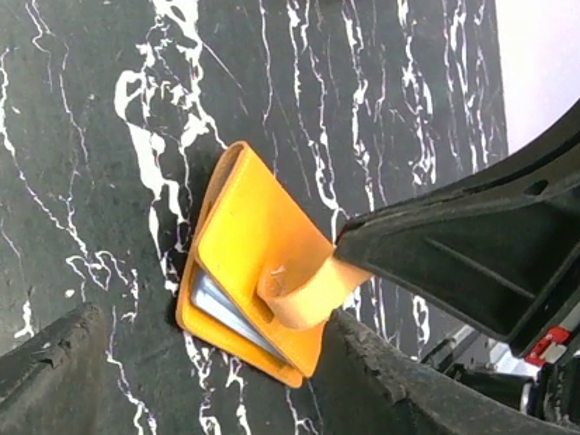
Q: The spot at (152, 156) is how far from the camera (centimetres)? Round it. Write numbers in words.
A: Twenty-four centimetres
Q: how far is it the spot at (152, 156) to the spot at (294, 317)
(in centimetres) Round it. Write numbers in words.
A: Nine centimetres
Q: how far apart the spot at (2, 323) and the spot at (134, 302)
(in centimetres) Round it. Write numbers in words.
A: Six centimetres
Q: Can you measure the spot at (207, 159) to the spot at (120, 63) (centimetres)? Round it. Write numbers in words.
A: Six centimetres
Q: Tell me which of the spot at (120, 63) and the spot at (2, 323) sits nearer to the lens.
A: The spot at (2, 323)
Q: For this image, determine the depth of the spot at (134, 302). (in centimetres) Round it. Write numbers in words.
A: Twenty-three centimetres
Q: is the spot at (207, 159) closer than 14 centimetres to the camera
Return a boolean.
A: False
